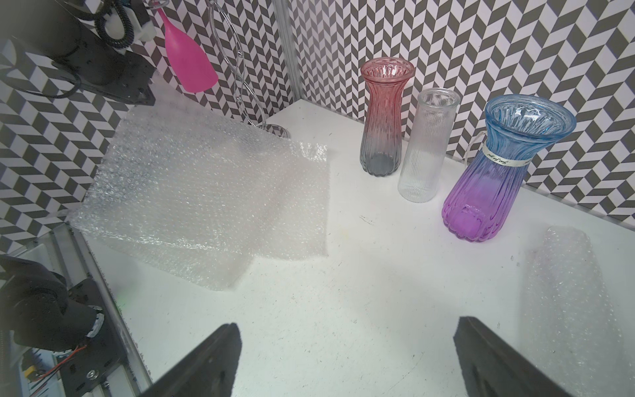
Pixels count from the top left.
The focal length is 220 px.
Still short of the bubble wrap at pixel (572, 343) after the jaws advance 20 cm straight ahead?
No.
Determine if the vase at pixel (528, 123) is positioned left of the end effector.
No.
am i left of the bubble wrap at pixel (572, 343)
Yes.
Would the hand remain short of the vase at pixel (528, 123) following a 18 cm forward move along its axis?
Yes.
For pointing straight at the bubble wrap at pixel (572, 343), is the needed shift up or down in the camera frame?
The gripper should go down.
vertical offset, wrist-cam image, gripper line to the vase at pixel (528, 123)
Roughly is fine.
Shift 5 cm up to line up.
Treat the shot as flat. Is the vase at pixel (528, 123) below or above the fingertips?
In the shot, the vase at pixel (528, 123) is above the fingertips.
